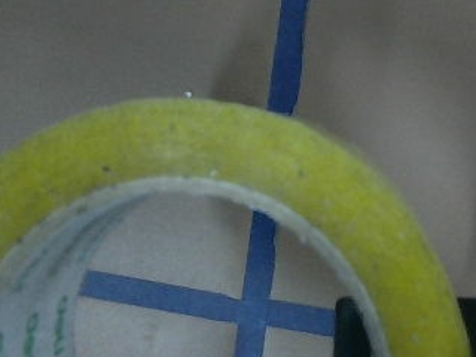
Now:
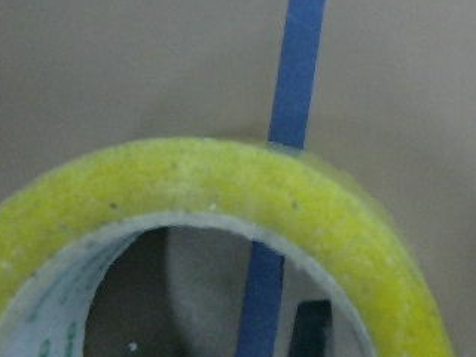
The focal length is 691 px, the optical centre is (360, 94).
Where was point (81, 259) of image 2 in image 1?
moved
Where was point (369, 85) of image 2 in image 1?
out of view
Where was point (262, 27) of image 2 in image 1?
out of view
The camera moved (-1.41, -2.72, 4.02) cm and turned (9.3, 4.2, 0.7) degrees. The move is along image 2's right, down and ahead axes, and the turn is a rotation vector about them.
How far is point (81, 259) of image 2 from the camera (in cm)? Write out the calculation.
Match in image 1: it moved, so can't triangulate
Depth ≈ 14.7 cm
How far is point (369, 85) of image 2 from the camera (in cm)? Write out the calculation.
Match in image 1: out of view, so can't triangulate
Depth ≈ 19.0 cm
